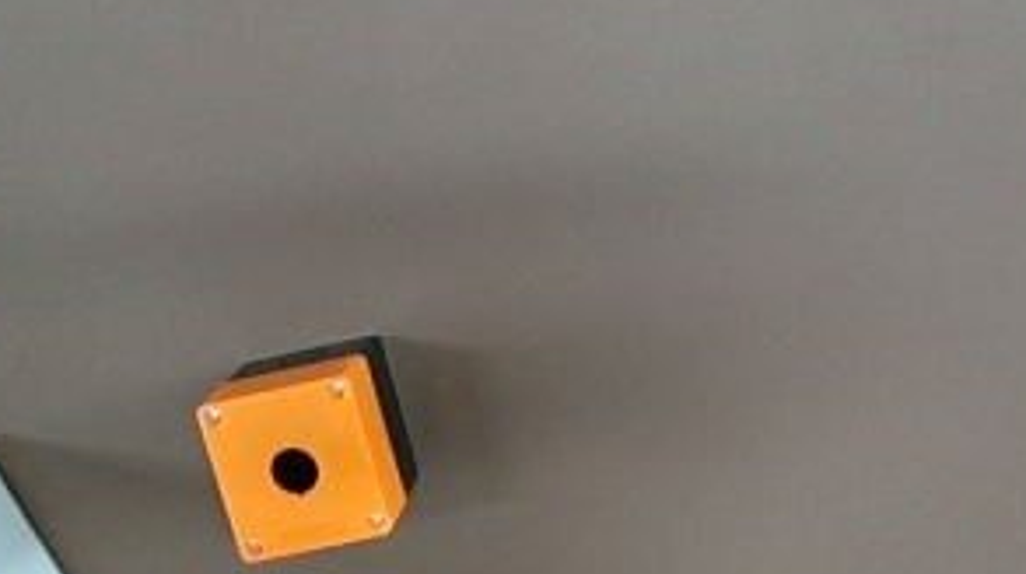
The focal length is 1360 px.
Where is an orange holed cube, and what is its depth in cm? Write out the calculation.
Location: (302, 428)
Edge pixels: (214, 478), (403, 425)
Size in the image = √((403 - 214)² + (478 - 425)²) = 196 px
Real size ≈ 8.7 cm
Depth = focal length · real size / size in the image = 1360 · 8.7 / 196 = 60.4 cm
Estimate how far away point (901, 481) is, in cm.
67.1
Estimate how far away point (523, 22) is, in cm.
63.1
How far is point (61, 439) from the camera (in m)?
0.673
